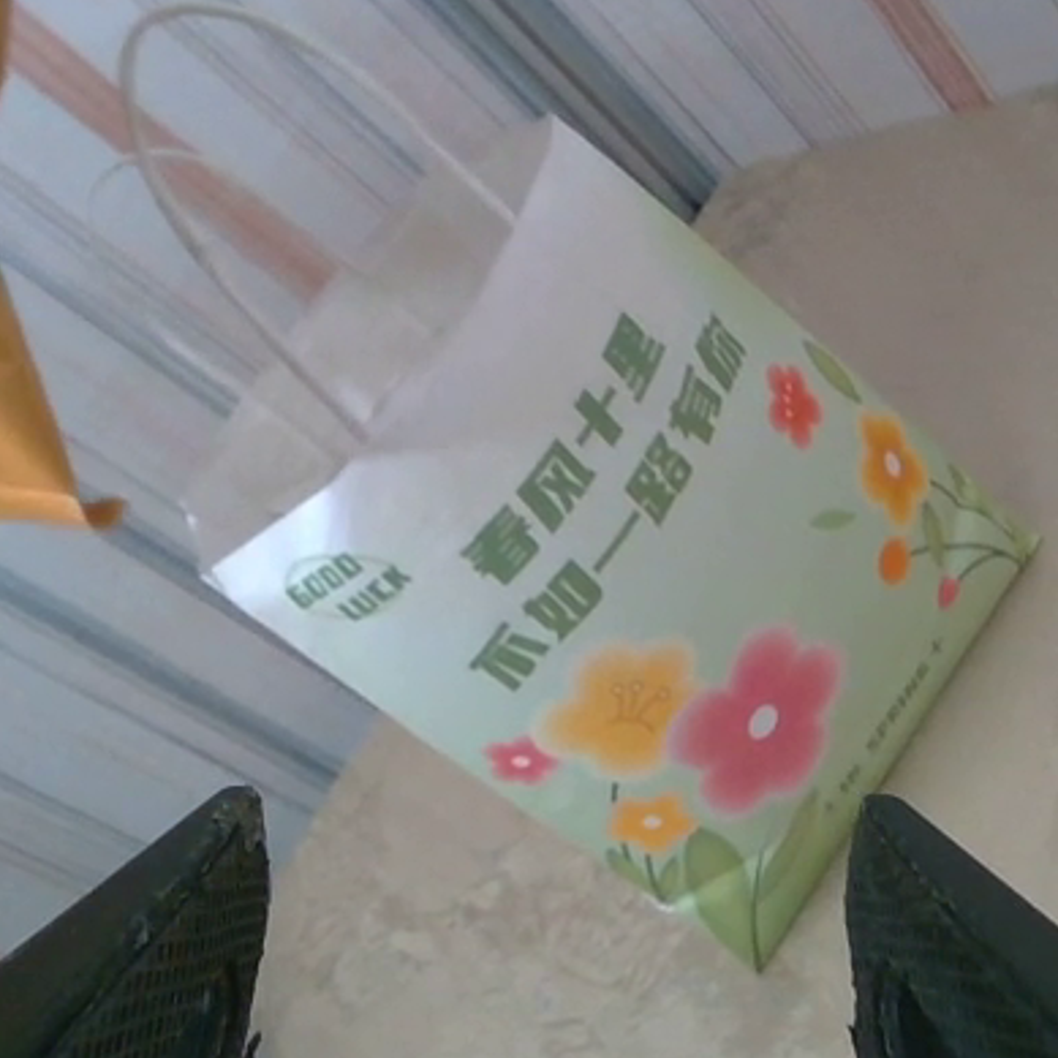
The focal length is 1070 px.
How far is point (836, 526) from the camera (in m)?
0.360
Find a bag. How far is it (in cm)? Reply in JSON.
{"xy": [586, 518], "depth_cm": 31.0}
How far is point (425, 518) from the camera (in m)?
0.292
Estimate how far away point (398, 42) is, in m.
0.795
